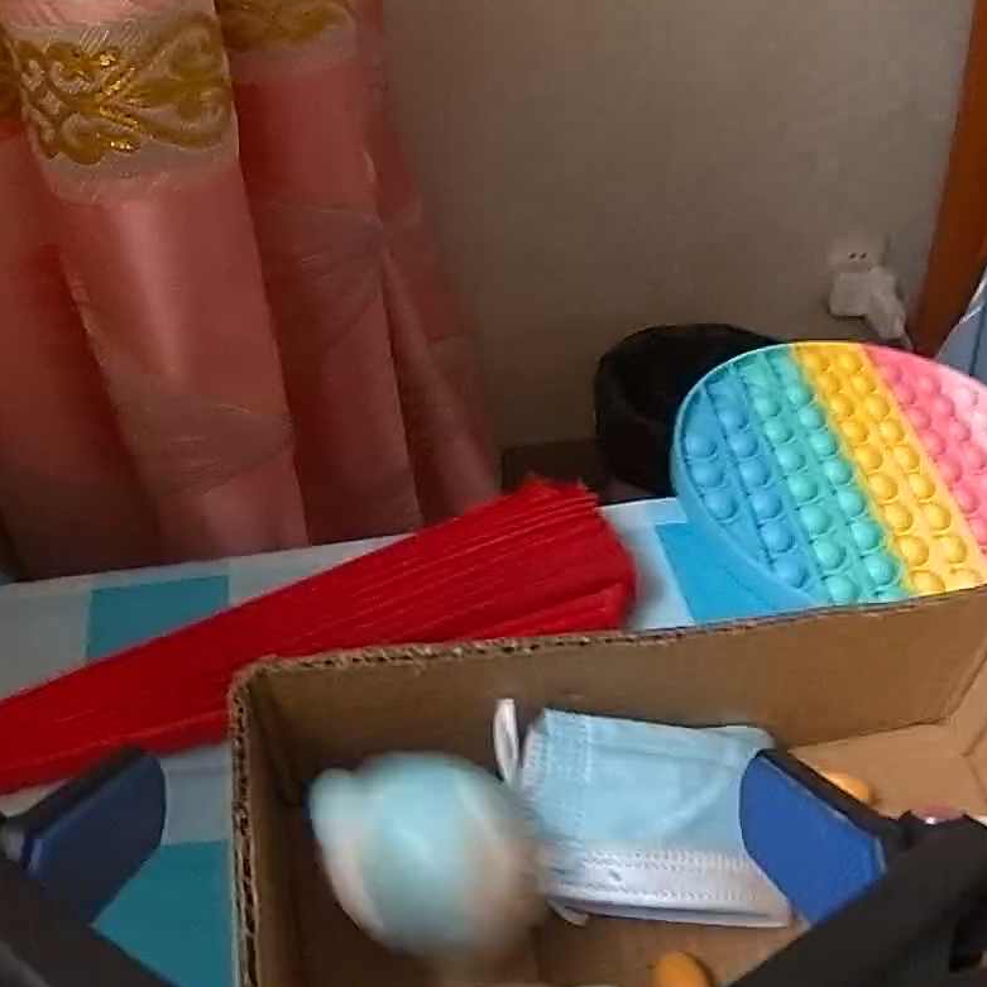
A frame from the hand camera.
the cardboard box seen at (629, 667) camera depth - 24.3 cm
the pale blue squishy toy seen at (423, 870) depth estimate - 20.2 cm
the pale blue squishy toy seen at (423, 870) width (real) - 5.0 cm
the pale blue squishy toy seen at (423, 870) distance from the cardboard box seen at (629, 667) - 7.8 cm
